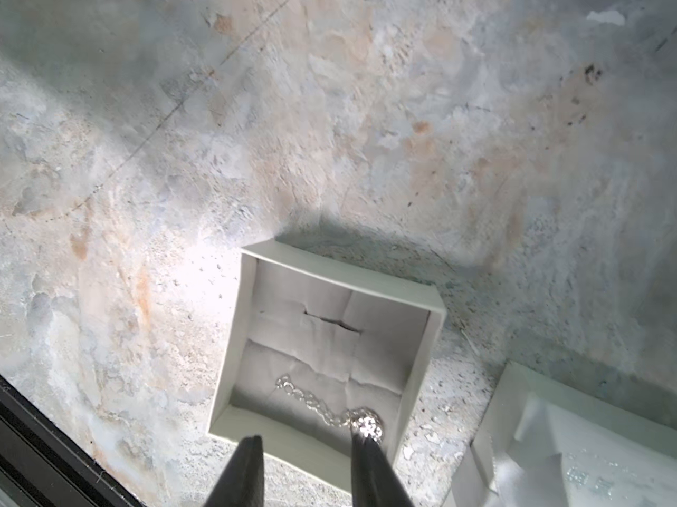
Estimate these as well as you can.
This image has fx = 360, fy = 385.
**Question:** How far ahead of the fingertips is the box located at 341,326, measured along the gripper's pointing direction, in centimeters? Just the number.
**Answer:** 6.2

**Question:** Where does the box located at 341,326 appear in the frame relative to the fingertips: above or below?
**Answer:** above

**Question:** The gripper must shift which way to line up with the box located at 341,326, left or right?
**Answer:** right

